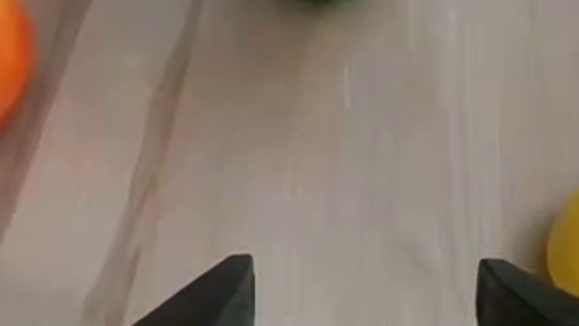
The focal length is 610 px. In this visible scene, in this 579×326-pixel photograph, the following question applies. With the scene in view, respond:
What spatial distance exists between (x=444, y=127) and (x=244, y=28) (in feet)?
0.323

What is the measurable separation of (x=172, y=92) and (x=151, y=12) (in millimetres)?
42

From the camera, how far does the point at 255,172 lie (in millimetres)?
240

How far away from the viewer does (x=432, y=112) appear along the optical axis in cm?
26.6

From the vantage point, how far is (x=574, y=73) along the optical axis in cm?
29.0

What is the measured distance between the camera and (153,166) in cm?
23.5

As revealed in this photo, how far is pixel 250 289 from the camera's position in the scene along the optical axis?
4.05 inches

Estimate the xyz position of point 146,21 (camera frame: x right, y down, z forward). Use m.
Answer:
(-0.062, -0.061, 0.265)

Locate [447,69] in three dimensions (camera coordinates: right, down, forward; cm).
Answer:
(7.4, -4.3, 27.9)

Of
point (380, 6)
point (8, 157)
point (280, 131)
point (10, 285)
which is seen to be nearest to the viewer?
point (10, 285)

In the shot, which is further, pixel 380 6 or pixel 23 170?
pixel 380 6

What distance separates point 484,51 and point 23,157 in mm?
208

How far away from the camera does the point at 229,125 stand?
24.8 centimetres

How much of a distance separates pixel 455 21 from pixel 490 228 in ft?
0.352

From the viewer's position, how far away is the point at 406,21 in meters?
0.288

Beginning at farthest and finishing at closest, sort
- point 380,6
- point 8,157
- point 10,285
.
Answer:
point 380,6 → point 8,157 → point 10,285

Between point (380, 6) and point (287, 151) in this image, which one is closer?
point (287, 151)

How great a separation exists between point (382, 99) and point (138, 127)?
4.10 inches

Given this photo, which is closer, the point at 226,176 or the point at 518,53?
the point at 226,176

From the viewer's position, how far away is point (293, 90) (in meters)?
0.260

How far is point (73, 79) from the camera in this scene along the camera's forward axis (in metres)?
0.247

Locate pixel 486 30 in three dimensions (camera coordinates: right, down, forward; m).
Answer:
(0.097, -0.065, 0.293)

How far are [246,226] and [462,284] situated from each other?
0.087 m
